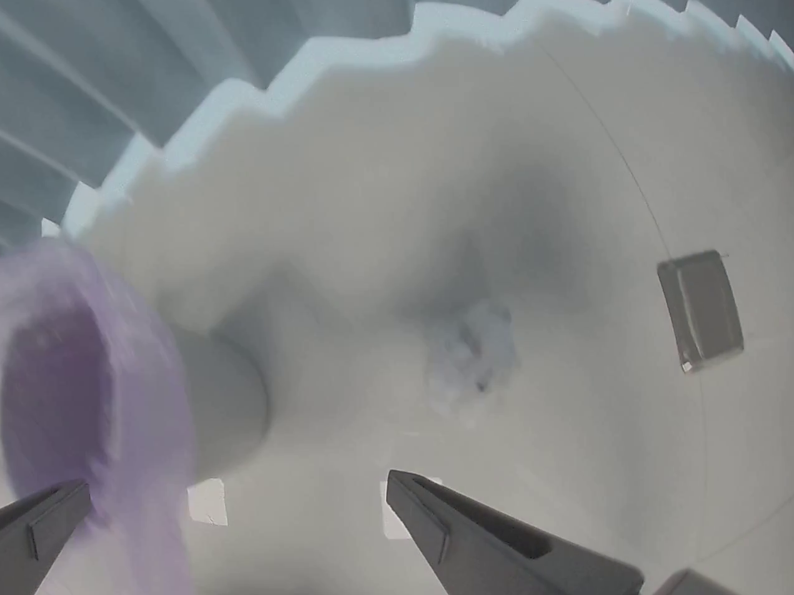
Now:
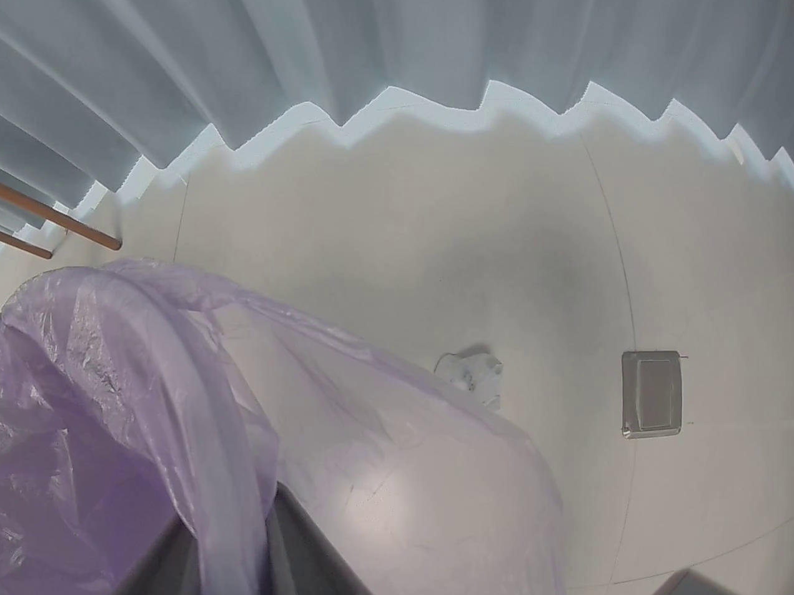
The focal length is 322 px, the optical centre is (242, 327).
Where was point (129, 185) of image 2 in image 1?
[73, 215]
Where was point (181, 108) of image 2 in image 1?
[102, 121]
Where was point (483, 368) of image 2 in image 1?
[485, 318]
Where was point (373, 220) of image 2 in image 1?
[319, 182]
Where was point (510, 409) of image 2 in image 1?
[536, 370]
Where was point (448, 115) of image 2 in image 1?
[381, 50]
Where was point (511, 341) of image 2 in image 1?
[516, 281]
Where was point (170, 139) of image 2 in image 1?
[98, 156]
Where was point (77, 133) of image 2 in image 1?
[8, 170]
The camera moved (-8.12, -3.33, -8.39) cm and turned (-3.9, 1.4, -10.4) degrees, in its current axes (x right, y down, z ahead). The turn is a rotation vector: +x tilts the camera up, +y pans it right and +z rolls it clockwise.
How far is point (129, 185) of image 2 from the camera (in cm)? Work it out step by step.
Match in image 1: (73, 215)
Lens distortion: too large to triangulate
Estimated depth ≈ 81.2 cm
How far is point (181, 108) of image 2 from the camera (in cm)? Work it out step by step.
Match in image 1: (102, 121)
Lens distortion: too large to triangulate
Estimated depth ≈ 60.3 cm
